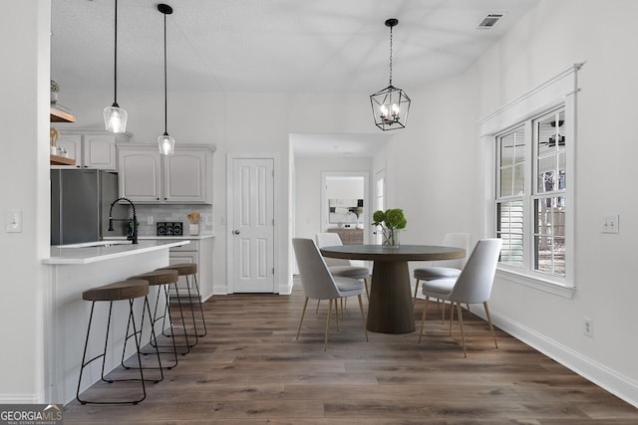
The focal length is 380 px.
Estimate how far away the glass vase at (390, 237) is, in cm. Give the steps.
Opposite edges: (382, 238), (400, 238)
True size ≈ 17.4 cm
Size in pixels = 400 - 382 = 18 px
Distance from the camera = focal length × true size / size in pixels = 380 × 17.4 / 18 = 367.3 cm
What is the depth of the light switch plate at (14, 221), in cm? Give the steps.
Opposite edges: (14, 210), (14, 233)
True size ≈ 12.2 cm
Size in pixels = 233 - 210 = 23 px
Distance from the camera = focal length × true size / size in pixels = 380 × 12.2 / 23 = 201.6 cm
